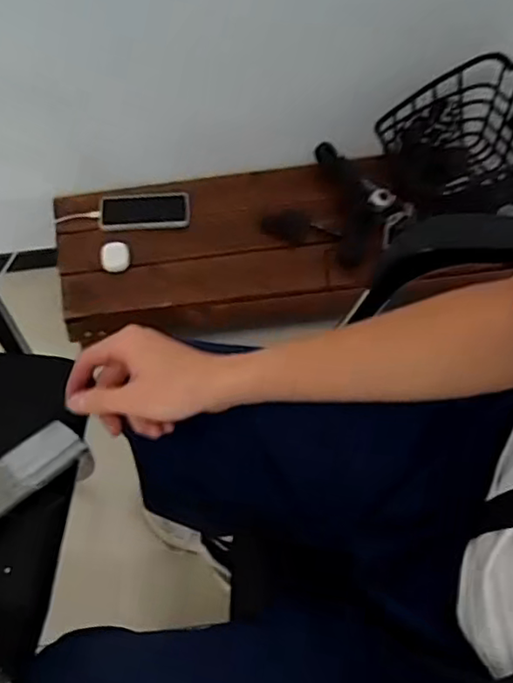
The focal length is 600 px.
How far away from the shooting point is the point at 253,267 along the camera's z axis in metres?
1.15

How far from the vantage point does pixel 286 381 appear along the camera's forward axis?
0.46 metres

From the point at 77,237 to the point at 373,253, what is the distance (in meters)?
0.52

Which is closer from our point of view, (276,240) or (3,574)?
(3,574)

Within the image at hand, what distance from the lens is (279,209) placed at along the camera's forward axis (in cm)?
119.7

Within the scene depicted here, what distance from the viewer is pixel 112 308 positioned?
102.5 centimetres

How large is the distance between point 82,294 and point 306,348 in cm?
67.9

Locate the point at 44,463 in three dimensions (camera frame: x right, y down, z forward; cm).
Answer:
(-20.2, 11.6, 54.2)

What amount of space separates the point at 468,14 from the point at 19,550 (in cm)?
71.3

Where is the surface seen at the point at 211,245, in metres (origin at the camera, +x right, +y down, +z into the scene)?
(-0.090, -0.167, 1.130)

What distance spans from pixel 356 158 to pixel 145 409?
949 millimetres

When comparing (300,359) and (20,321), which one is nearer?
(300,359)

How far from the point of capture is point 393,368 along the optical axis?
45.4cm

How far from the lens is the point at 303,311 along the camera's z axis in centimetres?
114.6

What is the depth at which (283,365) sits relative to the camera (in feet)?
1.49

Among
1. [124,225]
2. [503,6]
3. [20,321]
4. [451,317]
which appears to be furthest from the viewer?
[20,321]

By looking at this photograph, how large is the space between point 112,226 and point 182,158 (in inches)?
7.40

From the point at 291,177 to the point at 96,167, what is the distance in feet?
1.23

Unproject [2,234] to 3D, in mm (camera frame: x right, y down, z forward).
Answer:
(-532, -224, 1219)

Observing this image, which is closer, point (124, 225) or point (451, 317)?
point (451, 317)

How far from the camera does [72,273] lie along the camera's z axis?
1.06 metres

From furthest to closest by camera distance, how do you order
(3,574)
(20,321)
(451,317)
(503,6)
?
(20,321) > (503,6) > (3,574) > (451,317)

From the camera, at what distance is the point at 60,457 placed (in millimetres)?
547
